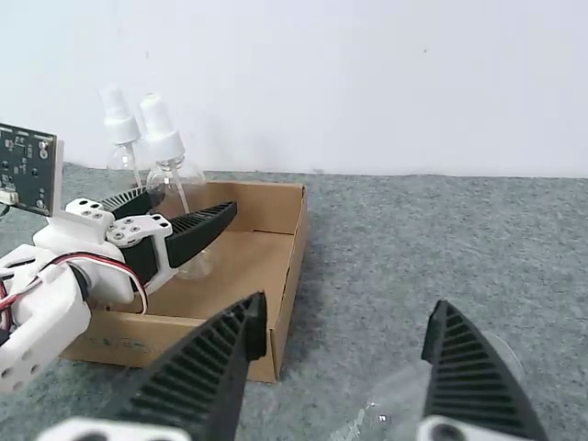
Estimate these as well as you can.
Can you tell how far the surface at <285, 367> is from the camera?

32.5 cm

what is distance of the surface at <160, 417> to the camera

8.1 cm

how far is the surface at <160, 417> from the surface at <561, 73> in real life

57.2 cm

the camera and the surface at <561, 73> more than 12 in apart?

yes

